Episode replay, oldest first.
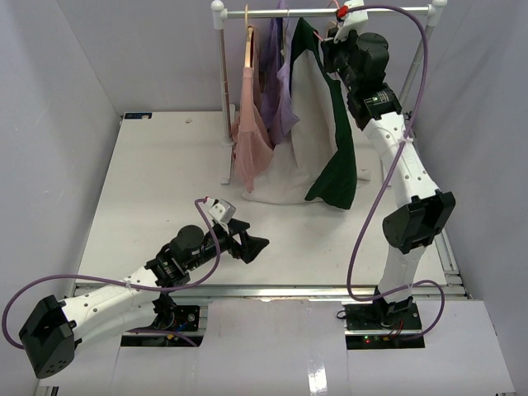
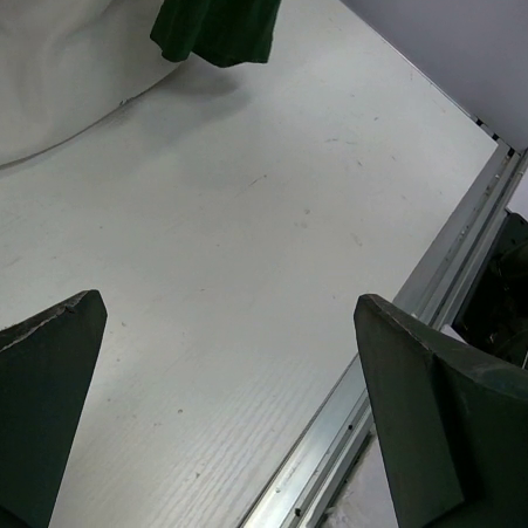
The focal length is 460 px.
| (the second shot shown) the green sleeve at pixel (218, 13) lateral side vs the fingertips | left |
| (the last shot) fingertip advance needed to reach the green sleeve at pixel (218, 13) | 28 cm |
